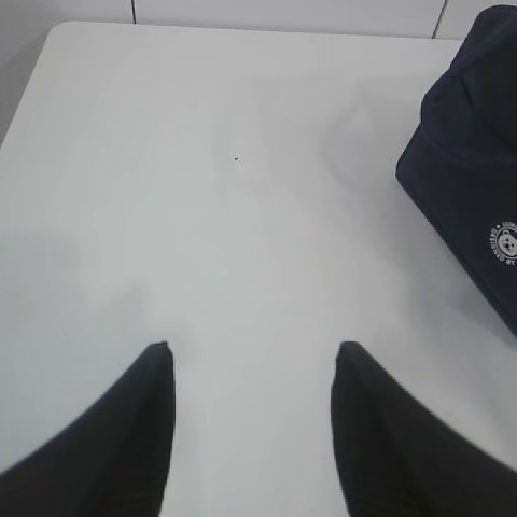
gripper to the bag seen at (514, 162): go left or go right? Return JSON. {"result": "right"}
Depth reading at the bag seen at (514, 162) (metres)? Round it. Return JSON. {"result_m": 0.34}
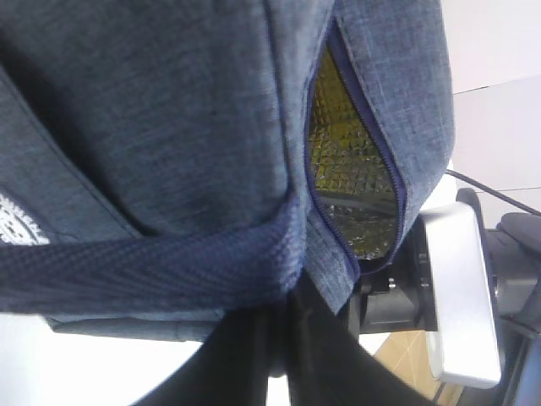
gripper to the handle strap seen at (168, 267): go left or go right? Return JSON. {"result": "left"}
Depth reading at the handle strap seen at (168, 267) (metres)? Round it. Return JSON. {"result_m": 0.09}
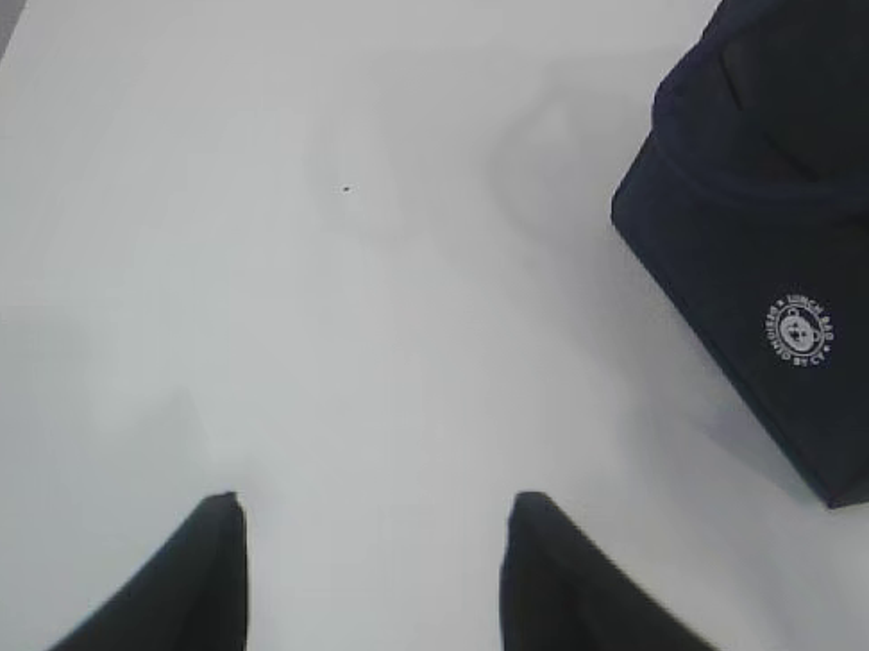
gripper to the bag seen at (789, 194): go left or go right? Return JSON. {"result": "right"}
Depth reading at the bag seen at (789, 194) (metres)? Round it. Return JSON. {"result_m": 0.35}
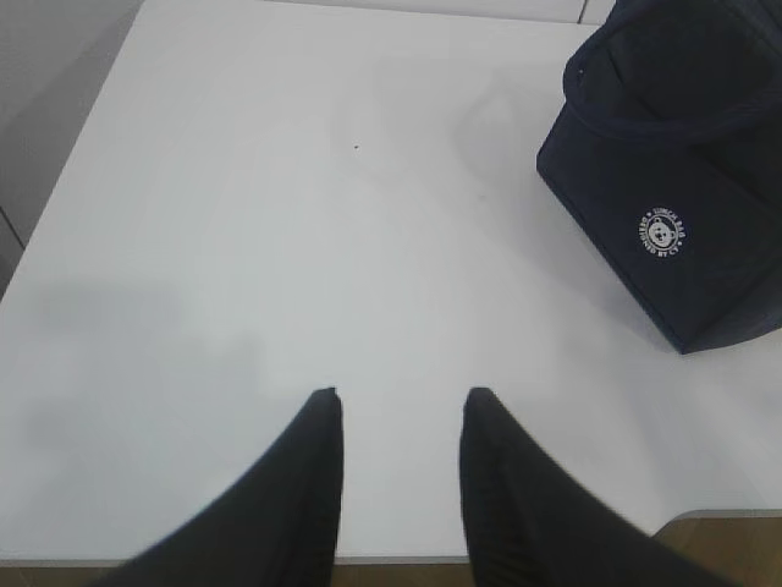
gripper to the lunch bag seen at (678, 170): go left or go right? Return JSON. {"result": "right"}
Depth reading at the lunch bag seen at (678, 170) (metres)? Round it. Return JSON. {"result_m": 0.39}
